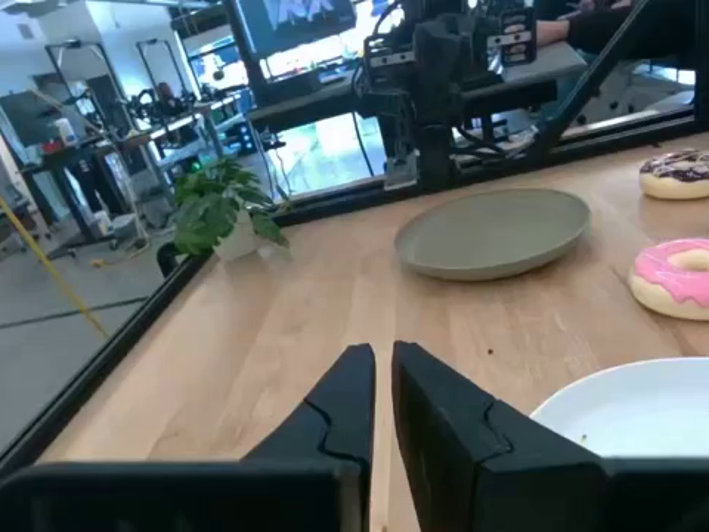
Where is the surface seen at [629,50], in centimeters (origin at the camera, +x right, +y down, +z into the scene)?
(36.1, -28.2, 64.4)

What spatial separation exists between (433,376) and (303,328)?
1.263ft

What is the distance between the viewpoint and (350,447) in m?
0.061

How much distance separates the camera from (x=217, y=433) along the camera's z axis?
36.0 cm

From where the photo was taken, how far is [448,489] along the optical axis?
2.75 inches

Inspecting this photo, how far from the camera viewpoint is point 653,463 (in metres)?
0.037

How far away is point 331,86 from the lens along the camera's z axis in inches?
44.49

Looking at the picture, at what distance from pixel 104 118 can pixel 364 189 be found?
11.748 ft

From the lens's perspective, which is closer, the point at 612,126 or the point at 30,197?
the point at 612,126

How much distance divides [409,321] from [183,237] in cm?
35.3

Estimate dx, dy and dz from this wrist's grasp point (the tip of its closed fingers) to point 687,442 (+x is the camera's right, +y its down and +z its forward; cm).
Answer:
(16.3, 6.9, 13.7)

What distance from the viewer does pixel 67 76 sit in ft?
11.276

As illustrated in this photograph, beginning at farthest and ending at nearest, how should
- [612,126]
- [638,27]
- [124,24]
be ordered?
[124,24]
[612,126]
[638,27]

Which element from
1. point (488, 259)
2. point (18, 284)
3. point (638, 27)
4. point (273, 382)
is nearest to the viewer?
point (273, 382)

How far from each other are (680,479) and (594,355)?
1.063 ft

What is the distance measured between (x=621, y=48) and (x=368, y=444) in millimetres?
735

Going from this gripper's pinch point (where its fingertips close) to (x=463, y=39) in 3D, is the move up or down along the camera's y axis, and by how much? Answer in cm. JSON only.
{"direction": "up", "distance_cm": 25.9}

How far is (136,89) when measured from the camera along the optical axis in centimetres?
393.6

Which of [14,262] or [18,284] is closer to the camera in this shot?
[18,284]

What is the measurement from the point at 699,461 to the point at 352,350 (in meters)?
0.069

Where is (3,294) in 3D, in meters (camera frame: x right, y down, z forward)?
(-2.563, 0.211, 3.340)

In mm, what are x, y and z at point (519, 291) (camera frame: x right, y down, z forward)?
(142, 23, 420)

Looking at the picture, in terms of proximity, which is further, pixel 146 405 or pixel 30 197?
pixel 30 197

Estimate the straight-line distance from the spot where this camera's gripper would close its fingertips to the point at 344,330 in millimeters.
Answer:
333

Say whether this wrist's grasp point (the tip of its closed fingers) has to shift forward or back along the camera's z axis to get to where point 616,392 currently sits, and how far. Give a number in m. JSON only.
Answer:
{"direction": "forward", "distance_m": 0.172}

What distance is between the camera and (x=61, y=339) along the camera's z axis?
2496 mm

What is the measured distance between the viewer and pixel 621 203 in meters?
0.514
